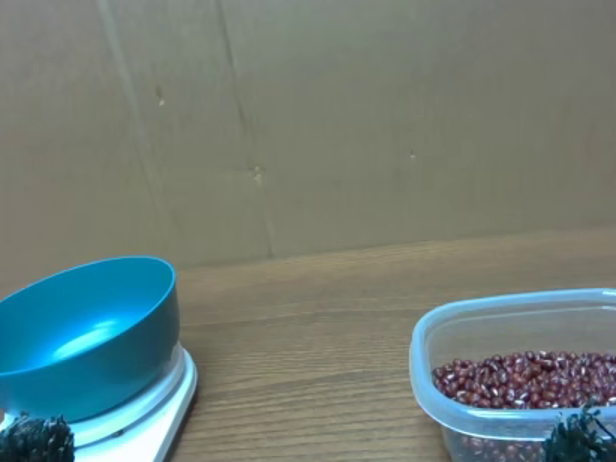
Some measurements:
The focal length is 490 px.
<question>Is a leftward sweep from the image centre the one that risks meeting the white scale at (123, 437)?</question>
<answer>yes</answer>
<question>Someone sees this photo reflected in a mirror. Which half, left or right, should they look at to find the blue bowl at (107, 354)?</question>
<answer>right</answer>
